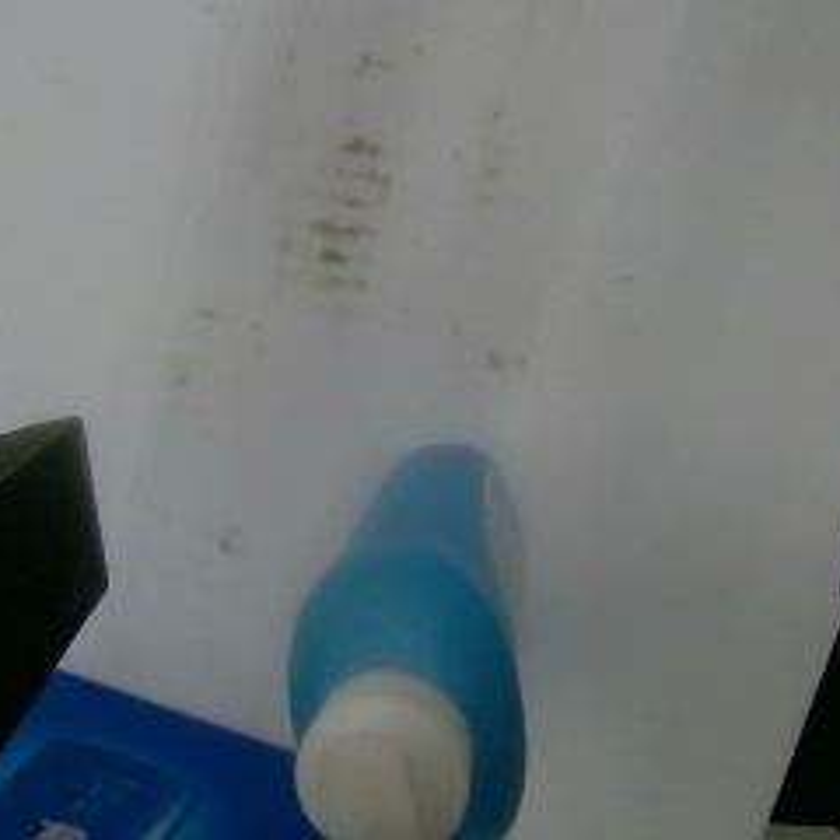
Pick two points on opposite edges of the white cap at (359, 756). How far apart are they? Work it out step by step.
True size ≈ 3.2 cm
Edge pixels: (299, 756), (470, 756)
Apparent size = 470 − 299 = 171 px
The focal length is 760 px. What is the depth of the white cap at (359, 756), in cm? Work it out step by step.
Depth = focal length × true size ÷ apparent size = 760 × 3.2 ÷ 171 = 14.2 cm
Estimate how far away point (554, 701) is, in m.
0.326
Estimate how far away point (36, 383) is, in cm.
34.3
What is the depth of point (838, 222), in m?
0.288
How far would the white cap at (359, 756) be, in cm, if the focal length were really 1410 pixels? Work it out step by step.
Depth = focal length × true size ÷ apparent size = 1410 × 3.2 ÷ 171 = 26.4 cm
